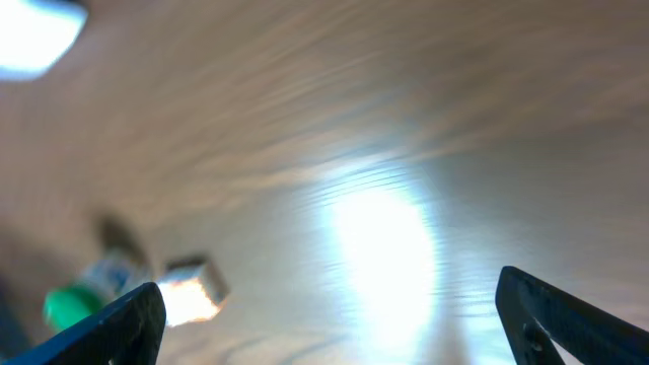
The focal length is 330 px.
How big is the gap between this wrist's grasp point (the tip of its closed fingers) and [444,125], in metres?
0.198

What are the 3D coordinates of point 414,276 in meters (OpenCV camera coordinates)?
(0.088, 0.090, 0.311)

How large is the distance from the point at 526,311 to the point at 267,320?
35.8cm

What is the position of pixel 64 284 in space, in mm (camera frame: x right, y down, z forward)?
(-381, 153, 482)

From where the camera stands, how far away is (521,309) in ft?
0.272

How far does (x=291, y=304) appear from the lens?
0.370 meters

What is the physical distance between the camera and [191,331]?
0.441m

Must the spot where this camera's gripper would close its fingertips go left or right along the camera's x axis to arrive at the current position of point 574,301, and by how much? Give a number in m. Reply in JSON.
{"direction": "right", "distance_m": 0.055}

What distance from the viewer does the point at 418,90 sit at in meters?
0.246

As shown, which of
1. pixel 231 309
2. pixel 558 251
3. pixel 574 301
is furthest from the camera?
pixel 231 309

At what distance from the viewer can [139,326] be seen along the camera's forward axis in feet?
0.273

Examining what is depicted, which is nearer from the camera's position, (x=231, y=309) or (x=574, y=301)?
(x=574, y=301)

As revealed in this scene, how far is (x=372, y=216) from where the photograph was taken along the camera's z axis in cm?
29.8

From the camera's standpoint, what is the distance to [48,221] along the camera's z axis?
434mm

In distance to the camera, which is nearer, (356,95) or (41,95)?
(356,95)

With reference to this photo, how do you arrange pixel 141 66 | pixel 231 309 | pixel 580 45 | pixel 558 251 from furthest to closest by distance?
pixel 231 309
pixel 141 66
pixel 558 251
pixel 580 45

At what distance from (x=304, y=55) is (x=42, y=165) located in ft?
1.183

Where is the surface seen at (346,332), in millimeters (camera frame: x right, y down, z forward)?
(27, 167, 363)

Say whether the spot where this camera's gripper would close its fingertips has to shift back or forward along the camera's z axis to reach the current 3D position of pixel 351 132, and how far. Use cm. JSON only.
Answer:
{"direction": "forward", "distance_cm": 17.8}

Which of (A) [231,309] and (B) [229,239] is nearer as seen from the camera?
(B) [229,239]

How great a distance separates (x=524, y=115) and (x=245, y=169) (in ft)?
0.772

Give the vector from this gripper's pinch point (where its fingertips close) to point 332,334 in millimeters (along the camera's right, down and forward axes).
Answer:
(12, 138, 276)

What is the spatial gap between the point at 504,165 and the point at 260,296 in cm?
28.6

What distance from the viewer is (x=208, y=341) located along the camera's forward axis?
0.438 metres

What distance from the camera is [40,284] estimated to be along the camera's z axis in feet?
1.644

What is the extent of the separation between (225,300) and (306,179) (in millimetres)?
202

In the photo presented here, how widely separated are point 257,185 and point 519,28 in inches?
9.54
